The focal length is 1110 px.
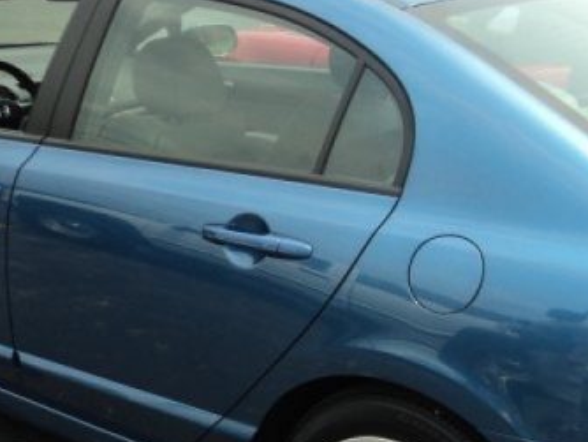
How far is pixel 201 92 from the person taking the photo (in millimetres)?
2945

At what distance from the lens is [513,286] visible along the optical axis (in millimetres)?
2197

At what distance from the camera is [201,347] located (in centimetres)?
270

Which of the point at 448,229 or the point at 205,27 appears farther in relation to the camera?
the point at 205,27

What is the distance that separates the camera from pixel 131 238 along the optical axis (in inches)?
110

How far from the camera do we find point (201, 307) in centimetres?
267

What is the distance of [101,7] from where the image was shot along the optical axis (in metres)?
3.10

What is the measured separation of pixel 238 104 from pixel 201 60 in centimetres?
22

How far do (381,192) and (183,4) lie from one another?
88 centimetres

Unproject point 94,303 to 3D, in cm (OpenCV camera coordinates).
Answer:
(-52, 22, 291)

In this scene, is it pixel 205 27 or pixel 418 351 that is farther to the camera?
pixel 205 27

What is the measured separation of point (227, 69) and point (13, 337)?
0.99 metres

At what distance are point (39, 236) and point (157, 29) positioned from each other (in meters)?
0.64

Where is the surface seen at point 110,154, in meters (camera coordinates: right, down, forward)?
(-0.48, -0.17, 2.96)

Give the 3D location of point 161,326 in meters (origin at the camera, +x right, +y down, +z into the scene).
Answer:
(-0.33, 0.26, 2.77)

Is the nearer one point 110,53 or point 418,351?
point 418,351

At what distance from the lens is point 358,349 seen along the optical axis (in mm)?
2374

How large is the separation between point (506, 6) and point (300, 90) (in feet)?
1.94

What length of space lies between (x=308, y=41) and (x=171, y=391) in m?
0.94

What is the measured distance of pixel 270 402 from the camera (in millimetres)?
2605

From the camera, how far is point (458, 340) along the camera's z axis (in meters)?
2.23
